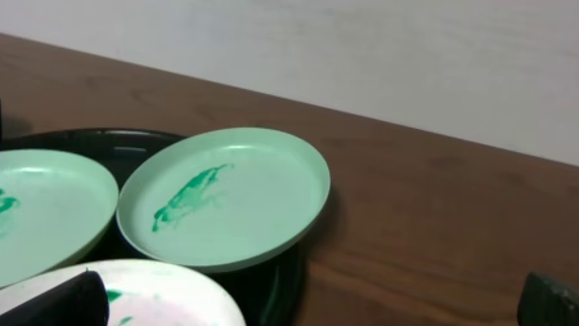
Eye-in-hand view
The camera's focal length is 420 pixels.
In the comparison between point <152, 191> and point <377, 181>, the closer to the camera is point <152, 191>.
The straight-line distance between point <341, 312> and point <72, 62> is 63.2 centimetres.
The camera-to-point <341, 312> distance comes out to 30.7 centimetres.
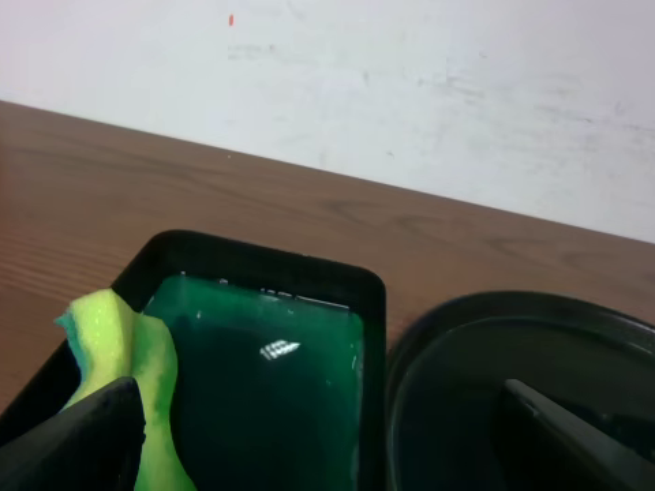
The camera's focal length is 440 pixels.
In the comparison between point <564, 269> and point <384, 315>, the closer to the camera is point <384, 315>.
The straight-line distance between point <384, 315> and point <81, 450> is 27.1 centimetres.
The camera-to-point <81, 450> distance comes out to 7.1 centimetres.
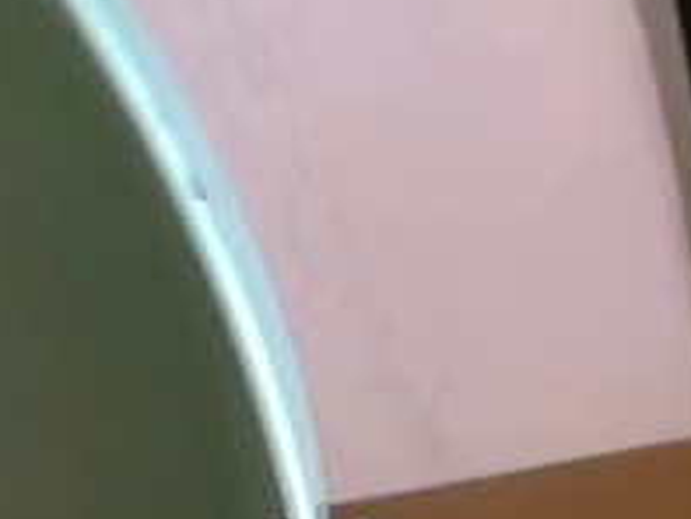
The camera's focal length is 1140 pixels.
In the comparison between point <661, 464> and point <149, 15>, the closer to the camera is point <149, 15>.
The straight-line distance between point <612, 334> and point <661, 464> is 19.0 centimetres.
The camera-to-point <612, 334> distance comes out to 82.7 centimetres.
